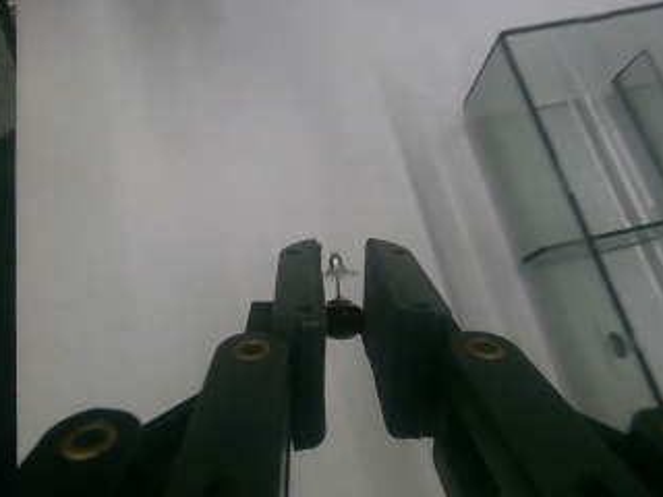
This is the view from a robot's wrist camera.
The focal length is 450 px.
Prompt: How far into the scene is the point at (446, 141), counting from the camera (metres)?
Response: 0.175

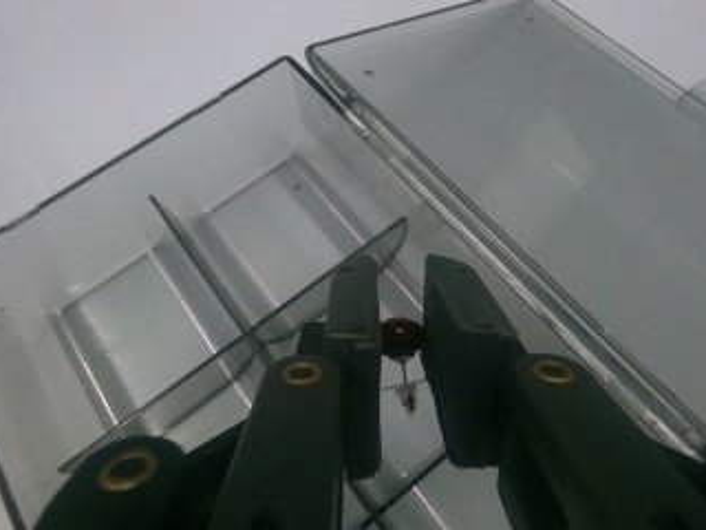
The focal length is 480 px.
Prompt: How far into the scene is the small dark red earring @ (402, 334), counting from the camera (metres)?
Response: 0.090

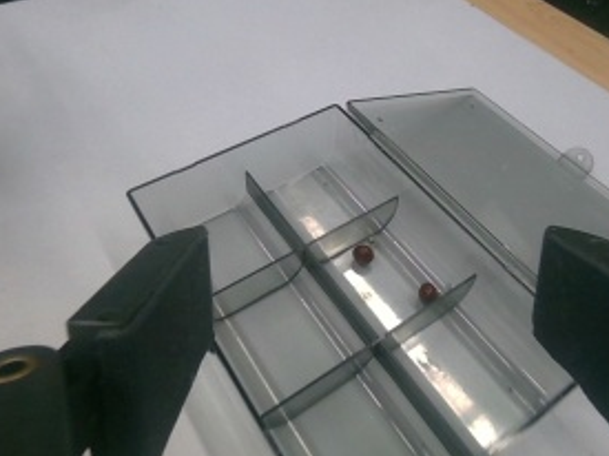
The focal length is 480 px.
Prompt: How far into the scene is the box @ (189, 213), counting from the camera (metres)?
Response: 0.263

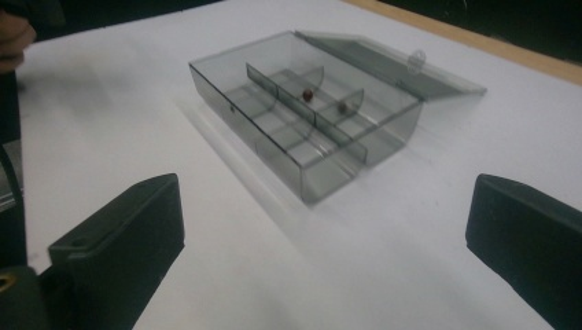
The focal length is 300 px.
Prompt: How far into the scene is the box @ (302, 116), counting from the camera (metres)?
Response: 0.280

